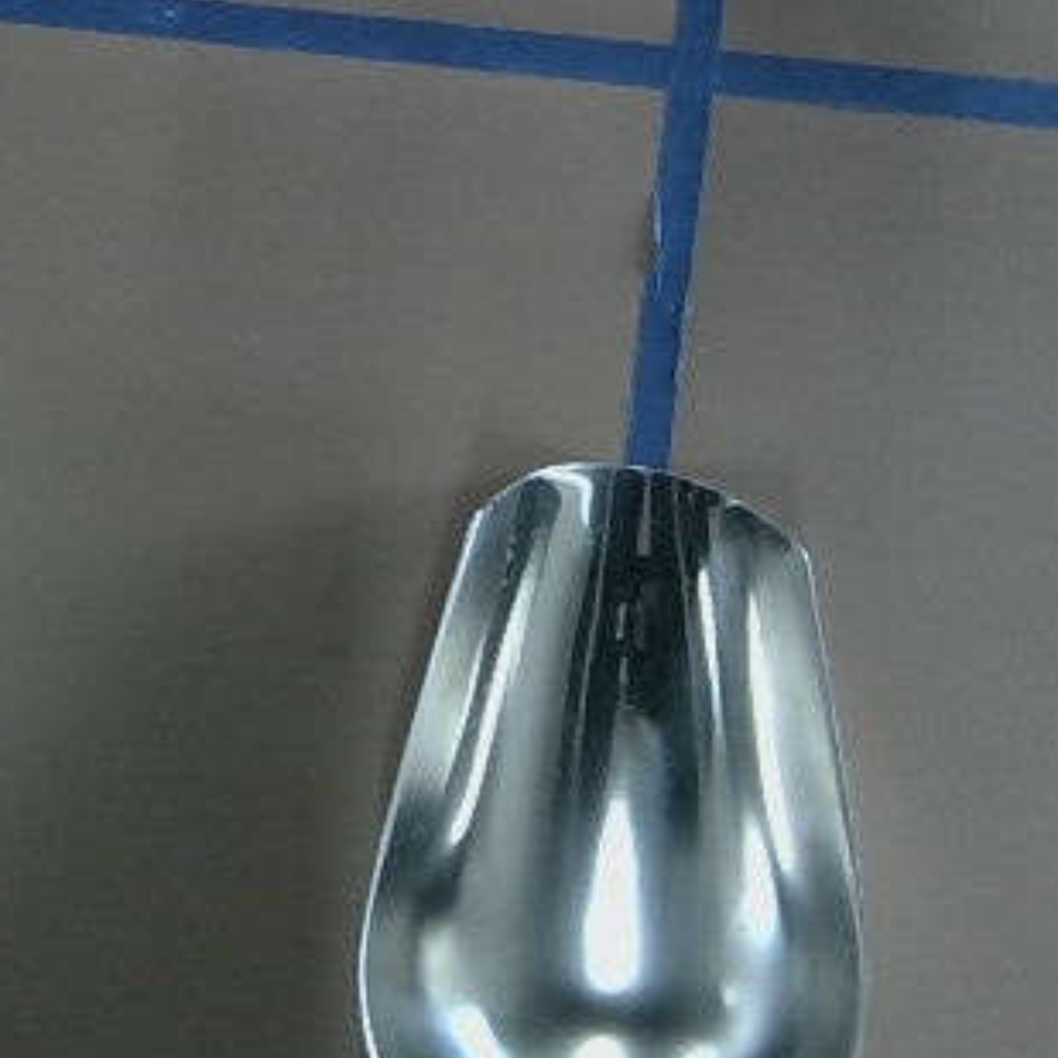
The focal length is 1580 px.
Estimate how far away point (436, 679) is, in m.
0.33
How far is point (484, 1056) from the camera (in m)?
0.31
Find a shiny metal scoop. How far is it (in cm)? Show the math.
Position in the image: (611, 912)
Edge pixels: (392, 808), (844, 808)
Size in pixels = 844 - 392 = 452 px
Real size ~ 9.3 cm
Distance = focal length * real size / size in pixels = 1580 * 9.3 / 452 = 32.5 cm
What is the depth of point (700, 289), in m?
0.35
